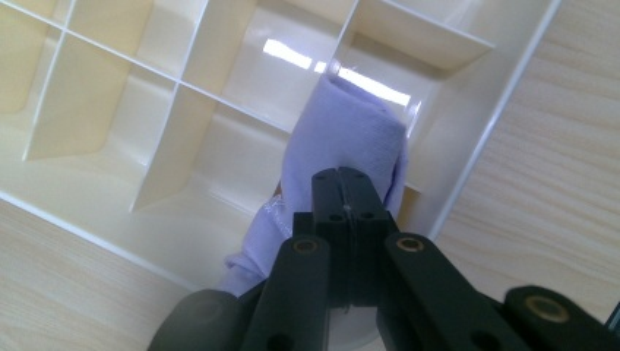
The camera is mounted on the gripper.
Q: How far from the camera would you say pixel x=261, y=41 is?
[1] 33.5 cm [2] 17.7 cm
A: [2] 17.7 cm
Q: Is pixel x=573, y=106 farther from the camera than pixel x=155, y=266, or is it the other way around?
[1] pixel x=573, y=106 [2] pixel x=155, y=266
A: [1] pixel x=573, y=106
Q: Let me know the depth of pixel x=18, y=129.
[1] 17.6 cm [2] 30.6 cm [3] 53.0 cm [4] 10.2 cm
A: [1] 17.6 cm
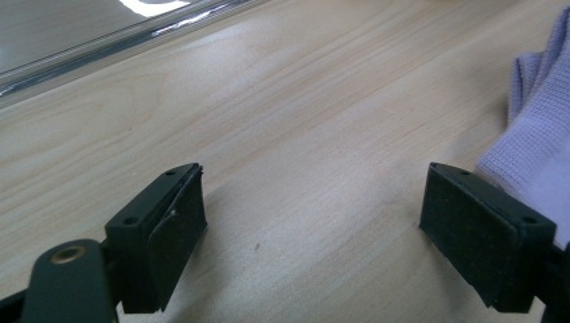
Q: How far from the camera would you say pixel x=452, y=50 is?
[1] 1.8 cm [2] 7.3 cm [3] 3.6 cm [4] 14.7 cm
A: [4] 14.7 cm
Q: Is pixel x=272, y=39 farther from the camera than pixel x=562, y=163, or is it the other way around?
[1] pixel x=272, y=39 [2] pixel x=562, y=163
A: [1] pixel x=272, y=39
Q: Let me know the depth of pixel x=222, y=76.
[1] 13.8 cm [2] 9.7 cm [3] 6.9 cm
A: [1] 13.8 cm
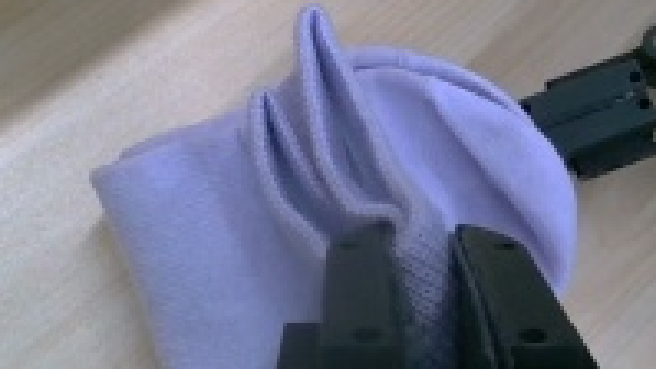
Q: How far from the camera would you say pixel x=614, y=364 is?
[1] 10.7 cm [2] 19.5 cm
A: [2] 19.5 cm
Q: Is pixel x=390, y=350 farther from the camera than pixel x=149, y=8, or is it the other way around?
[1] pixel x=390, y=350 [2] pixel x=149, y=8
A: [2] pixel x=149, y=8
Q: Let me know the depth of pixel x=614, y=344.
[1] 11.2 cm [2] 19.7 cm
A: [2] 19.7 cm
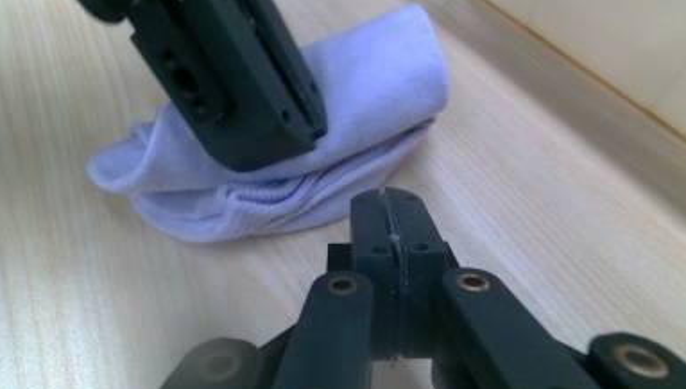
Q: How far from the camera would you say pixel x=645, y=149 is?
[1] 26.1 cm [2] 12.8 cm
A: [2] 12.8 cm
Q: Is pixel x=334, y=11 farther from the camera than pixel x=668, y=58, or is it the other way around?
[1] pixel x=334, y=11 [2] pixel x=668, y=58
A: [1] pixel x=334, y=11
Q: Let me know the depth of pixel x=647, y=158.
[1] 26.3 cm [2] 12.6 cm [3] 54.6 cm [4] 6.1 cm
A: [2] 12.6 cm
